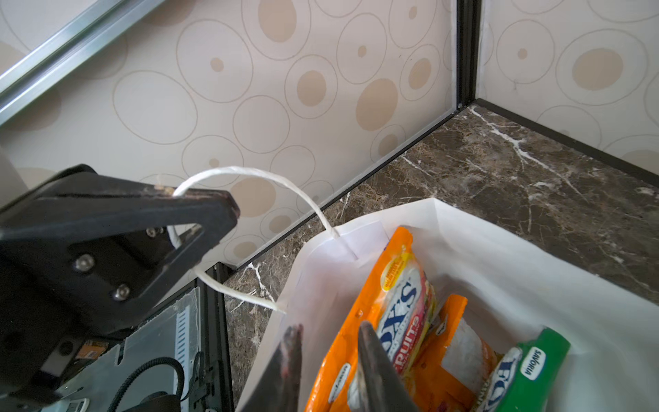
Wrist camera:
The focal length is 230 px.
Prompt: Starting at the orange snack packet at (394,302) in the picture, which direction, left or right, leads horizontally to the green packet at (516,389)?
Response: right

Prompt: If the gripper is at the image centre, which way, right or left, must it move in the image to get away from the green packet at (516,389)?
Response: left

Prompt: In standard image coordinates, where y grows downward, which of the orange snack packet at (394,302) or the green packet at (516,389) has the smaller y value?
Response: the orange snack packet

